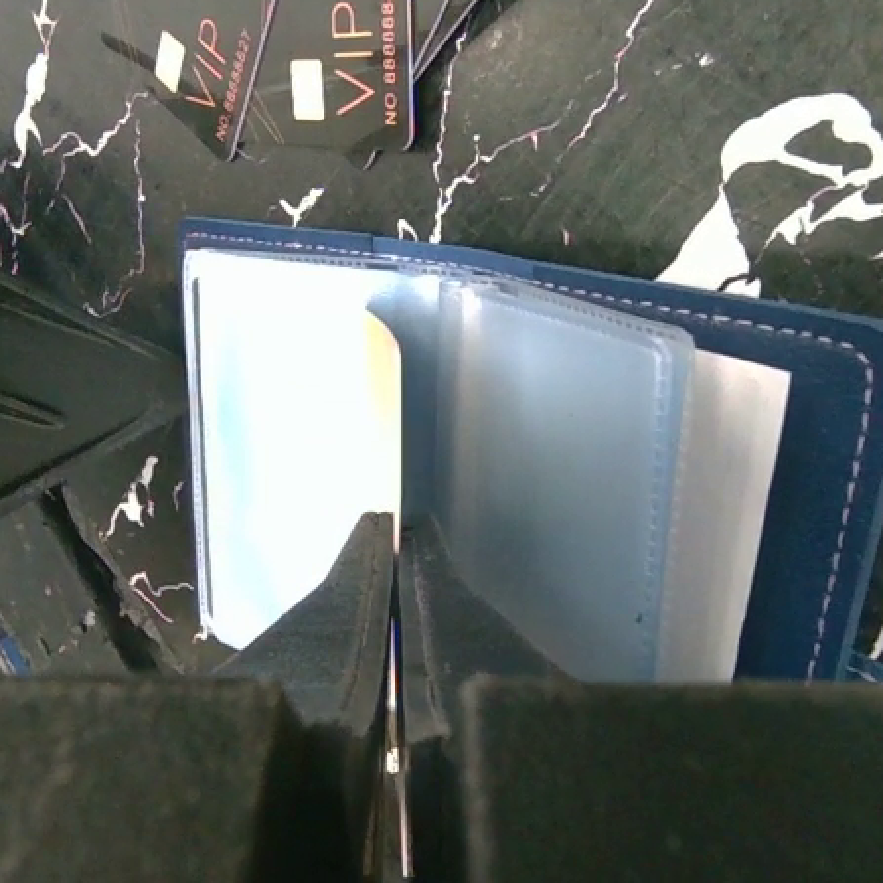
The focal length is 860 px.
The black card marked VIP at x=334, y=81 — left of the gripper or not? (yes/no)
yes

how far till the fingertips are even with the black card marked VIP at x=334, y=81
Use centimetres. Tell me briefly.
7.1 centimeters along the approach axis.

